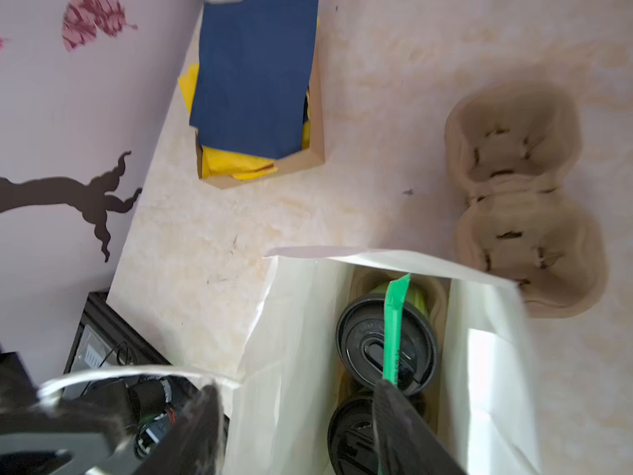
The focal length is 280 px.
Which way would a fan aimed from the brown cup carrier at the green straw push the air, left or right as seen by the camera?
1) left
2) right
1)

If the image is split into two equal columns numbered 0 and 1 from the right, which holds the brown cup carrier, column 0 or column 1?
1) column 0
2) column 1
1)

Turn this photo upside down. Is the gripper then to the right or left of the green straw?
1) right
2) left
1)

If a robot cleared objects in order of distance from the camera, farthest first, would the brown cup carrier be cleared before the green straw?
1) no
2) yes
2)

